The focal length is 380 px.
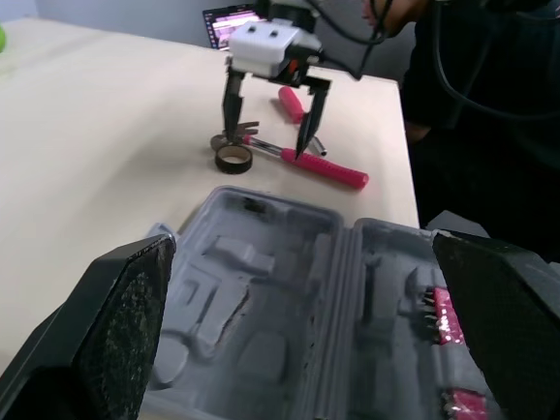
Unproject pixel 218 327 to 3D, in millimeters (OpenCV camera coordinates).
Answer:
(-37, 71, 227)

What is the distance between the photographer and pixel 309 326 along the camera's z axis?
248mm

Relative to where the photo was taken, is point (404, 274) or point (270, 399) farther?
point (404, 274)

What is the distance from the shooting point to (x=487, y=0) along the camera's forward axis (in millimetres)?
316

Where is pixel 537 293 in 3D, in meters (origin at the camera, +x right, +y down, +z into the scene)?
(0.043, 0.014, 0.064)

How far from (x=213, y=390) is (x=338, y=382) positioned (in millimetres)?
68

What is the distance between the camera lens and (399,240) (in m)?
0.32

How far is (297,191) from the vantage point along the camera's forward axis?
38.0cm

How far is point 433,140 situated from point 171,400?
0.84 m

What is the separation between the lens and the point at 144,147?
406 mm

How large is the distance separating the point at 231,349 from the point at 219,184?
0.19m

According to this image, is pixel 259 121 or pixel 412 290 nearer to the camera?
pixel 412 290

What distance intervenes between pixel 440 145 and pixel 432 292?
2.251ft

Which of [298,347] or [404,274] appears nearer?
[298,347]

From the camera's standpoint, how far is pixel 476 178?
84.3cm

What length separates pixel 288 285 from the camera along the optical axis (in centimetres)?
27.2

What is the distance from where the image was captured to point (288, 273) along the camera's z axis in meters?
0.28

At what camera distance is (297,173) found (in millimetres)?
409

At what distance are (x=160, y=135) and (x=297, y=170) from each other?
163 mm

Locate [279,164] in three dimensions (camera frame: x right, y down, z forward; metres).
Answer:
(0.000, -0.050, 0.419)

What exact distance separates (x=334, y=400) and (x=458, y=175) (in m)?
0.78

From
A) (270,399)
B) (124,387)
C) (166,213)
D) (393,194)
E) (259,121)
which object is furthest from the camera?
(259,121)

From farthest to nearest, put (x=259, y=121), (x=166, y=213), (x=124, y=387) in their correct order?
(x=259, y=121) → (x=166, y=213) → (x=124, y=387)
